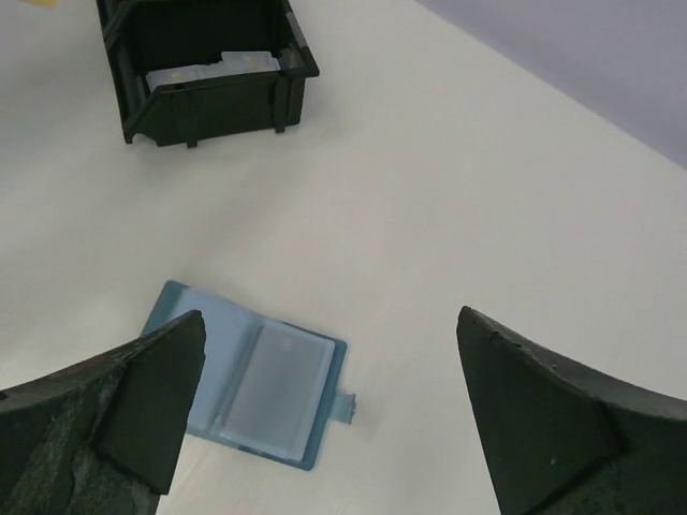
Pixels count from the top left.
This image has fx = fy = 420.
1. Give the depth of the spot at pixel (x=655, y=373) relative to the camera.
405 mm.
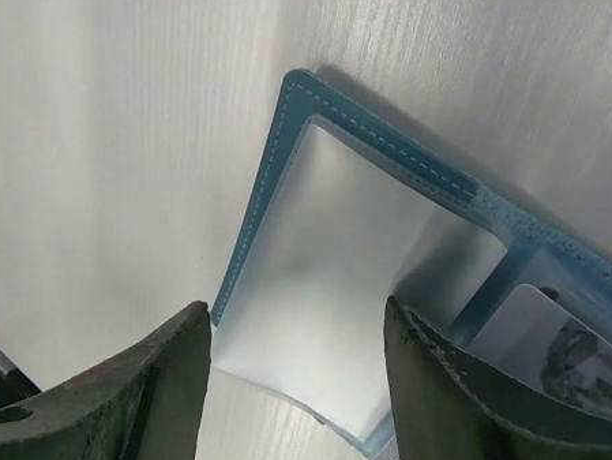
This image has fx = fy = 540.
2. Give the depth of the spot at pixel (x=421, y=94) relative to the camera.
132 mm.
